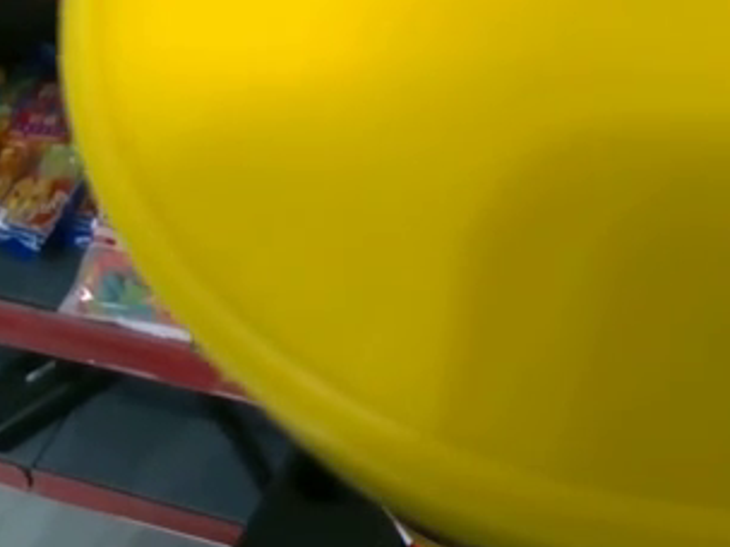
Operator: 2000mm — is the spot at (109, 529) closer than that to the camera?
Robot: yes
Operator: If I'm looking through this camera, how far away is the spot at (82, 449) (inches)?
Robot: 45.2in
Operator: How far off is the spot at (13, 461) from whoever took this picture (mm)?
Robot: 1157mm
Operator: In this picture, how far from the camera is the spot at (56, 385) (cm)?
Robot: 115.3cm
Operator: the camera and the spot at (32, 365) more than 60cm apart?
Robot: yes
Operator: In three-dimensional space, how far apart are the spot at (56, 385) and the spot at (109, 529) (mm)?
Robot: 210mm
